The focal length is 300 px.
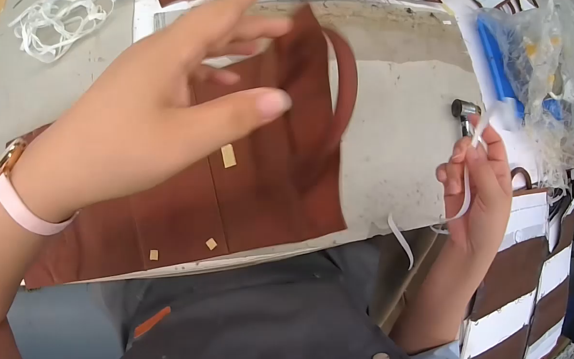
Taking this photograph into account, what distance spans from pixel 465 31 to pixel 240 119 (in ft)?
1.898

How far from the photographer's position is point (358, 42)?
41.7cm

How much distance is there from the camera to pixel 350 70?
0.188 m

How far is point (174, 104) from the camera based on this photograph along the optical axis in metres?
0.114

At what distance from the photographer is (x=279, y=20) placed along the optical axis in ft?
0.526

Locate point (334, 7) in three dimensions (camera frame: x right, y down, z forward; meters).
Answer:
(0.087, -0.273, 0.416)

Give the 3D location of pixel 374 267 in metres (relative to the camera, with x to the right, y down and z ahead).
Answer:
(0.154, 0.147, 0.481)

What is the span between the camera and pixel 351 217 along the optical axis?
0.380 metres

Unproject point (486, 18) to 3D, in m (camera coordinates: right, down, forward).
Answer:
(0.430, -0.324, 0.440)

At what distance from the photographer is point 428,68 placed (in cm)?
43.7

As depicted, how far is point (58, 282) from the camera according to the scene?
0.979ft

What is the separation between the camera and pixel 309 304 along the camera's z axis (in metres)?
0.258

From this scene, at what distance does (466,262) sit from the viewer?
0.250 meters
